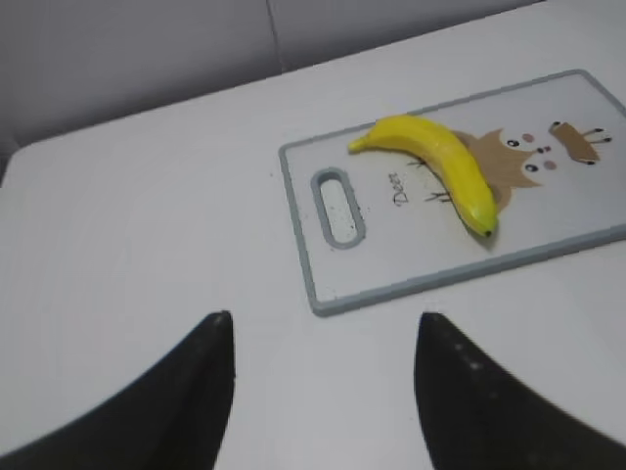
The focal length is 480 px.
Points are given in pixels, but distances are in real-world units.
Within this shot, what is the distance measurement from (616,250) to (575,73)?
9.43 inches

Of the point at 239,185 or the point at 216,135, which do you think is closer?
the point at 239,185

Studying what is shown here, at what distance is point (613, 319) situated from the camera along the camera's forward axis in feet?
1.168

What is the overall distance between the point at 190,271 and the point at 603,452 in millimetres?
436

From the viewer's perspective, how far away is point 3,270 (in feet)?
1.733

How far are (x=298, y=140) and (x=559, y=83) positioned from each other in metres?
0.295

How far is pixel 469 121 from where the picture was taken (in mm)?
522

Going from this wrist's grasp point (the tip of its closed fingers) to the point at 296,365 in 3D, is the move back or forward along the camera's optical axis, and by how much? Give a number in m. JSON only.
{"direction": "forward", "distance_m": 0.264}

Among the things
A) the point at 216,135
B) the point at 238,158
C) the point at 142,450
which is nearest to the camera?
the point at 142,450

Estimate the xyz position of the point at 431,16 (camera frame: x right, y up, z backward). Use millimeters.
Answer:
(168, 286, -686)

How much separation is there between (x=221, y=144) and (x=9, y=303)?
28.2cm

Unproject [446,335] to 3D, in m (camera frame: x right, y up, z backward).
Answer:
(0.029, -0.025, -0.103)

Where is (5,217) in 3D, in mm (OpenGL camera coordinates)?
(-372, 1, -588)

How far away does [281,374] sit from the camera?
1.253ft

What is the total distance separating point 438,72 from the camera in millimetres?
596

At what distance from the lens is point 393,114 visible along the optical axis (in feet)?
1.847

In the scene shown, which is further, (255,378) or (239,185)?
(239,185)

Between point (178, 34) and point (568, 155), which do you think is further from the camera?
point (178, 34)

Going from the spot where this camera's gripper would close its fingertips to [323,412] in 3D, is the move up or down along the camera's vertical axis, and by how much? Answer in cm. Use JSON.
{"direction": "down", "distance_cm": 10.7}

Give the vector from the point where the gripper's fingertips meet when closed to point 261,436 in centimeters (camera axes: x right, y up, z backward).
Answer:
(-4.0, -12.4, -23.4)

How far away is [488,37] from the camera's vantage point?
2.044 ft

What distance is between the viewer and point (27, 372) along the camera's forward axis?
43.4 cm

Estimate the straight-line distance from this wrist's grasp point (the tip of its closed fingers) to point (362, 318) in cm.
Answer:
28.6

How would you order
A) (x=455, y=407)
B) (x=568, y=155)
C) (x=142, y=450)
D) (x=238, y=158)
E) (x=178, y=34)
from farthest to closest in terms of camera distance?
(x=178, y=34)
(x=238, y=158)
(x=568, y=155)
(x=455, y=407)
(x=142, y=450)

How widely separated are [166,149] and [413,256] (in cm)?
35.3

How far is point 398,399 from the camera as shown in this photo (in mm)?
350

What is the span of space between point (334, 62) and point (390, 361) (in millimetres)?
437
